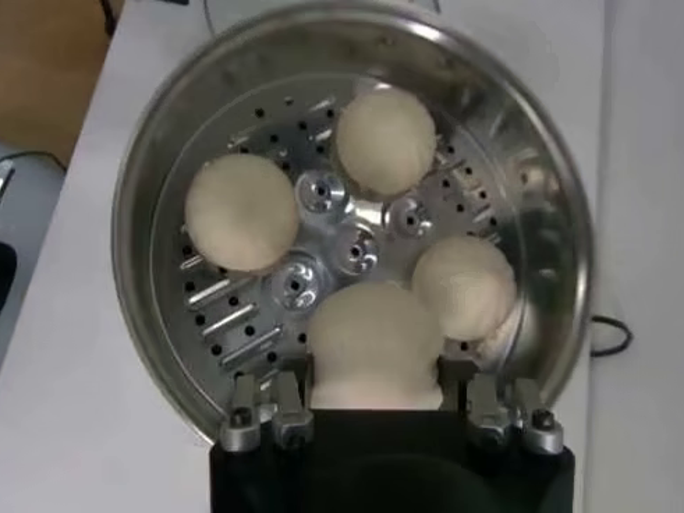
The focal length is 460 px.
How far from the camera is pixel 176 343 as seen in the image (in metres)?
0.29

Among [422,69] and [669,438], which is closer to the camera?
[422,69]

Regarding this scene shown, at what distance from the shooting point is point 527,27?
1.951 ft

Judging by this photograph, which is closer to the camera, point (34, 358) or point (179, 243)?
point (179, 243)

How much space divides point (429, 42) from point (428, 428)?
259 millimetres

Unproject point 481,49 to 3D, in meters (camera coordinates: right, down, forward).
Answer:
(0.095, -0.140, 0.306)

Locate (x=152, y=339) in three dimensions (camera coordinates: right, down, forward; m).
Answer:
(-0.097, 0.043, 0.237)

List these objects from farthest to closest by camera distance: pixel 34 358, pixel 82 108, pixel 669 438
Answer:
pixel 82 108, pixel 669 438, pixel 34 358

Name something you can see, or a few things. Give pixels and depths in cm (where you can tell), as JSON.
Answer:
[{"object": "held baozi", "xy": [374, 342]}, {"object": "steamer", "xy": [140, 209], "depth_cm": 26.1}, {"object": "tray bun", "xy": [464, 282], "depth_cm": 30.4}]

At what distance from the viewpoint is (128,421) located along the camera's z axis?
0.41 metres

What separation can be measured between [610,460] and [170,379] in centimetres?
47.4

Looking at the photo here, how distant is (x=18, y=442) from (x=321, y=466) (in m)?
0.39

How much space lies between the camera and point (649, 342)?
0.52 meters

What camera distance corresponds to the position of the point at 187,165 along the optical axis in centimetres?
32.1

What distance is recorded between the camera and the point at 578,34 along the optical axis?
611 mm

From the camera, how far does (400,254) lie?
13.32 inches

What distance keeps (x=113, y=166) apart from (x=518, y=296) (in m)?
0.40

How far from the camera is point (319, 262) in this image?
12.78 inches
